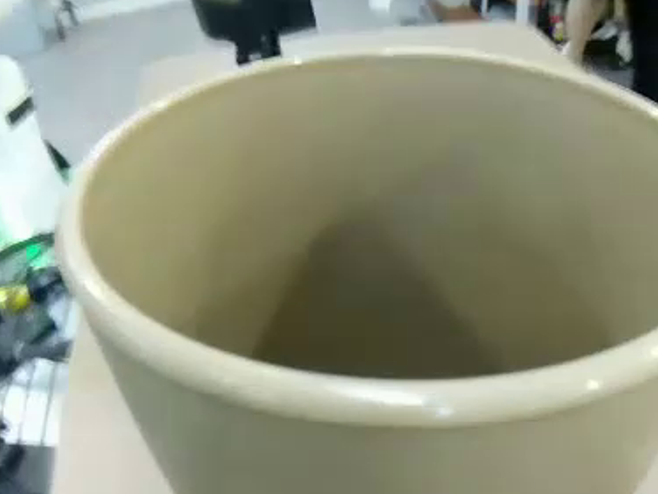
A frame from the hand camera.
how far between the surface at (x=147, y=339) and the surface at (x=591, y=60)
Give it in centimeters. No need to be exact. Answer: 302 centimeters
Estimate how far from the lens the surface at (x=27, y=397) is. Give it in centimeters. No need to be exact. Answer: 63 centimeters
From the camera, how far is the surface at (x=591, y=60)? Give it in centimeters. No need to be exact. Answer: 269 centimeters
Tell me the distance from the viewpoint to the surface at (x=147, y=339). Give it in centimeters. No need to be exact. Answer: 6 centimeters
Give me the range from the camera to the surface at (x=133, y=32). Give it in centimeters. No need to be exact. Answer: 355 centimeters
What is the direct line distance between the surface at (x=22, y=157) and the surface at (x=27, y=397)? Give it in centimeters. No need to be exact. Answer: 32 centimeters
